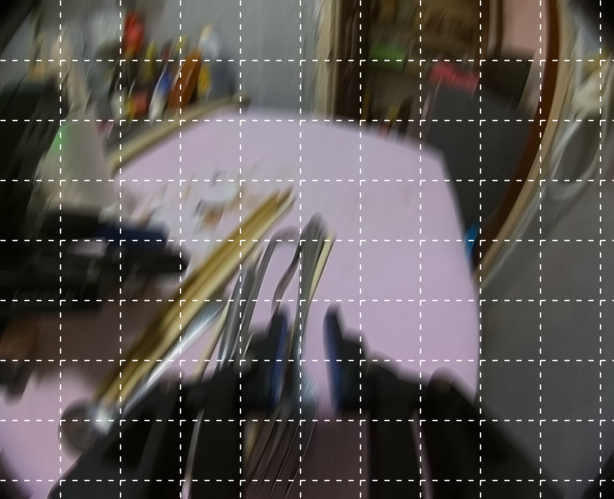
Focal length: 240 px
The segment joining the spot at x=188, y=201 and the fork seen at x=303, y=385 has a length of 20.2 cm.
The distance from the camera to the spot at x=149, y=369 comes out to 11.0 cm.
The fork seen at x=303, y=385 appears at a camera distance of 10.8 cm.
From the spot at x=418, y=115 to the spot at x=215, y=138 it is 104.2 cm.
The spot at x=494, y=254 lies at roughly 70.3 cm from the camera.
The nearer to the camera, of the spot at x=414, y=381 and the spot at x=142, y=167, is the spot at x=414, y=381.
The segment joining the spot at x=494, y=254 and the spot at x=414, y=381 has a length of 91.2 cm.
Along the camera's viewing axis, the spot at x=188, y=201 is 22.4 cm out.
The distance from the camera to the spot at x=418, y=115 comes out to 96.5 cm.
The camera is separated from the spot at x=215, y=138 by 34.7 cm.
